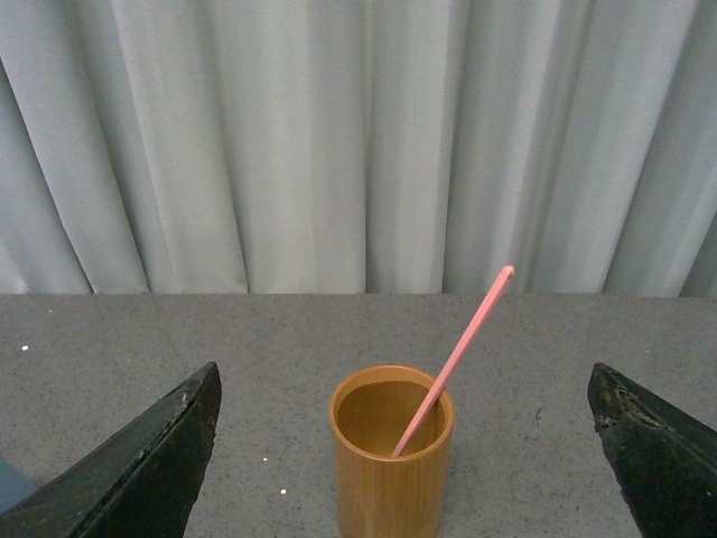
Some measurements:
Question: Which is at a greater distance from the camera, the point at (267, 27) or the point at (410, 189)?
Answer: point at (410, 189)

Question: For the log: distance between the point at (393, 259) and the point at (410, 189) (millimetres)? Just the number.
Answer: 112

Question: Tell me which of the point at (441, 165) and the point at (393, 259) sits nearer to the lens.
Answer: point at (441, 165)

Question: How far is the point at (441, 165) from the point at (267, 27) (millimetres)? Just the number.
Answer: 251

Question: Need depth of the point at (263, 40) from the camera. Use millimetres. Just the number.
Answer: 490

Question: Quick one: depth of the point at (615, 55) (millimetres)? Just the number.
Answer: 522

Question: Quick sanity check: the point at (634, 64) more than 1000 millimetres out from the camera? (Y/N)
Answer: N

